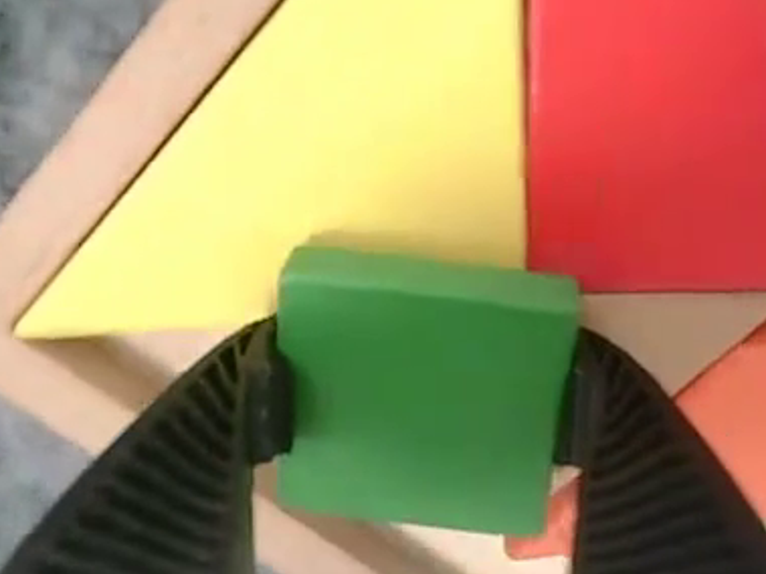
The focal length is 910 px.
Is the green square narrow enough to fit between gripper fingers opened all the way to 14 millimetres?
No.

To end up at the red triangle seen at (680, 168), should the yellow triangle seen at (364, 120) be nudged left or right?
Right.

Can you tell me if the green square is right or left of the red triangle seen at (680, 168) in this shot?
Left.

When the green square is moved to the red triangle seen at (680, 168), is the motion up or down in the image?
Up.

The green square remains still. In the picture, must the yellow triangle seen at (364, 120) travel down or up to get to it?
Down.

